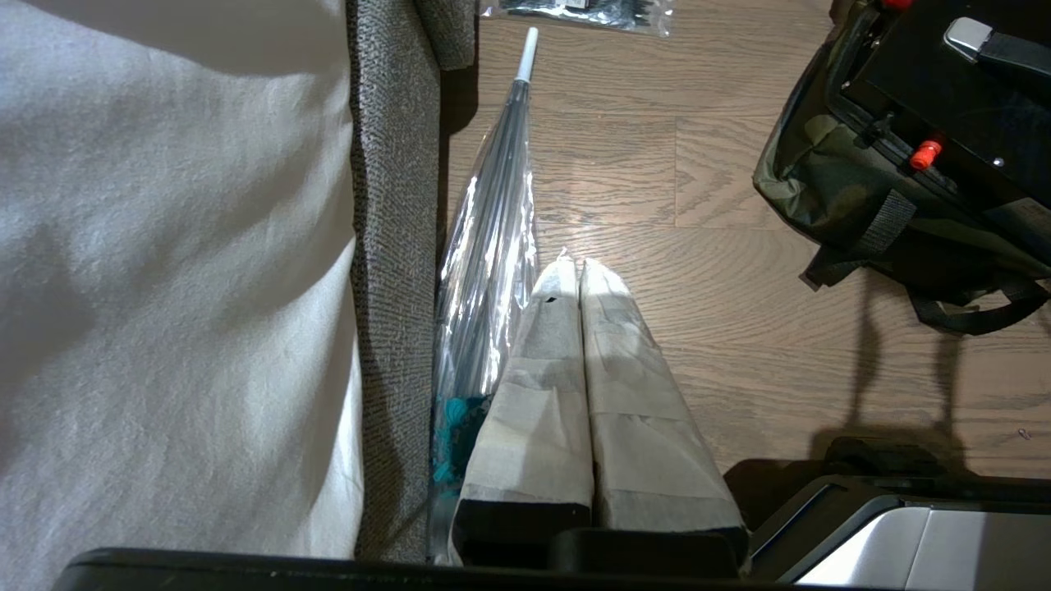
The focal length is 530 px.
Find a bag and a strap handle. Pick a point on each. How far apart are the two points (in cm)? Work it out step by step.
Bag: at (903, 220), depth ≈ 49.7 cm
Strap handle: at (833, 263), depth ≈ 59.0 cm
Offset across the image ≈ 3.6 cm
Depth offset = 59.0 - 49.7 = 9.3 cm
Distance = sqrt(offset across the image^2 + depth offset^2) = sqrt(3.6^2 + 9.3^2) = 10.0 cm
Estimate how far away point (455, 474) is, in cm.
52.7
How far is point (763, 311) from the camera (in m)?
0.612
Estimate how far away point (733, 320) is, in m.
0.613
